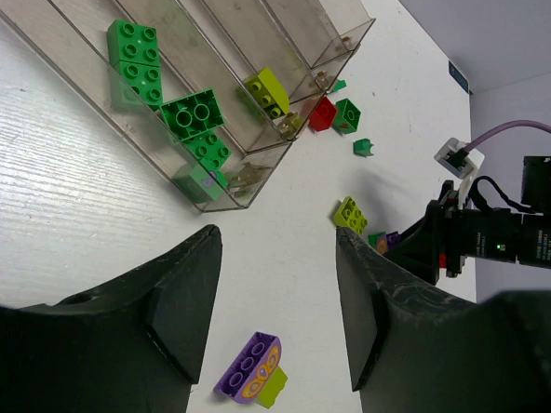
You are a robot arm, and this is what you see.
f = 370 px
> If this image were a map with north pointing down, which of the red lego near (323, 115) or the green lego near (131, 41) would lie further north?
The red lego.
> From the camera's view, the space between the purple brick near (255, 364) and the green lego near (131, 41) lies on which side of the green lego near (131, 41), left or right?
Right.
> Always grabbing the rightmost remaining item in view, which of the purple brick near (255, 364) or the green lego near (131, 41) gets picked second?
The green lego.
